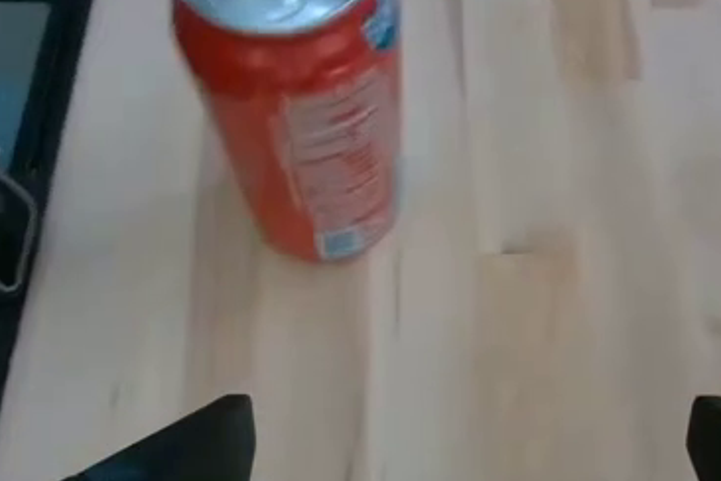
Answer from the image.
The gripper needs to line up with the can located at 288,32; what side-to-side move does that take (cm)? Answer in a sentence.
The arm's lateral step to align the jaws with the can located at 288,32 is 4.6 centimetres to the left.

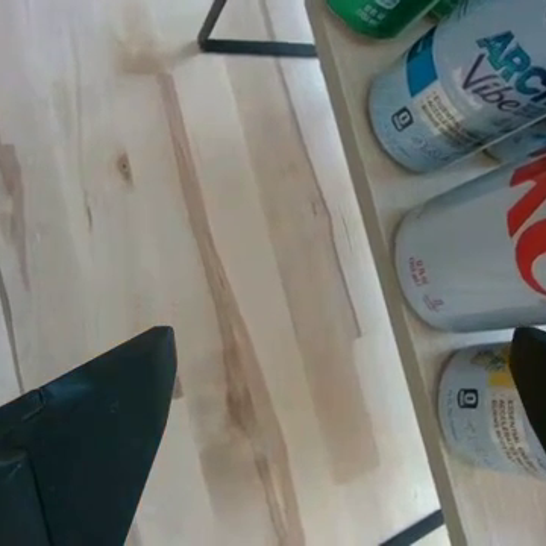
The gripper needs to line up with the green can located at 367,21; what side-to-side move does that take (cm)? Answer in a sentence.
The arm's lateral step to align the jaws with the green can located at 367,21 is 1.7 centimetres to the right.

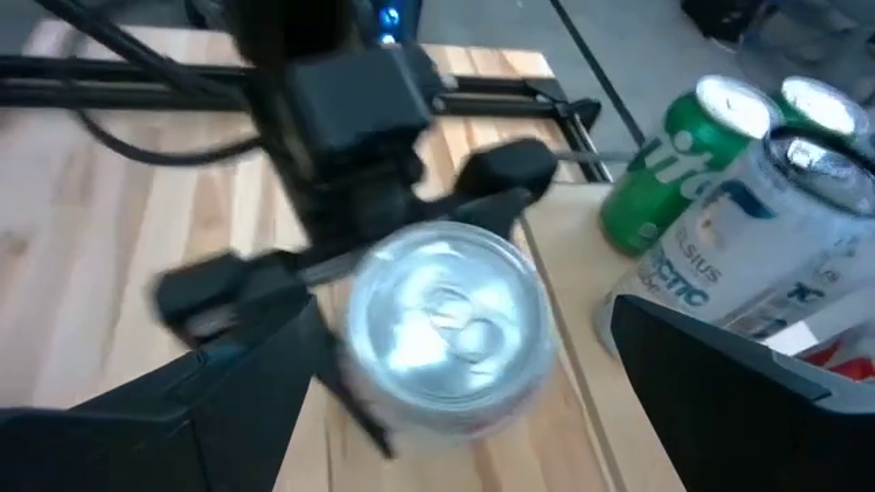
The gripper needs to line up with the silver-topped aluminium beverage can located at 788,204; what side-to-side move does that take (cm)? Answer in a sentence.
The arm's lateral step to align the jaws with the silver-topped aluminium beverage can located at 788,204 is 12.6 centimetres to the right.

